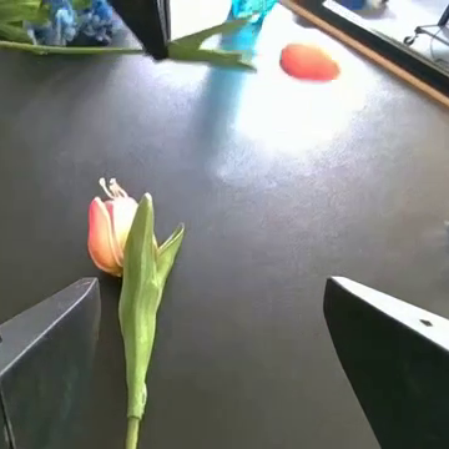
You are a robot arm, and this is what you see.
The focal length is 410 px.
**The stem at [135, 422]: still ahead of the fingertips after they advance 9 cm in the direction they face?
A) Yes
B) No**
B) No

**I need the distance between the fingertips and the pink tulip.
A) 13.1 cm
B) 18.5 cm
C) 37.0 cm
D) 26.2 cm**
A) 13.1 cm

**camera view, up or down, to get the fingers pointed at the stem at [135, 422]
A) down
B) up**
A) down

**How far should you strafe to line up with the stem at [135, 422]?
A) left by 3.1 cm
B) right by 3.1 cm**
A) left by 3.1 cm

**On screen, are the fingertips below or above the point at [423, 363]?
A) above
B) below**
A) above

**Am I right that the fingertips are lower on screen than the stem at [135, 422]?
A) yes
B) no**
B) no

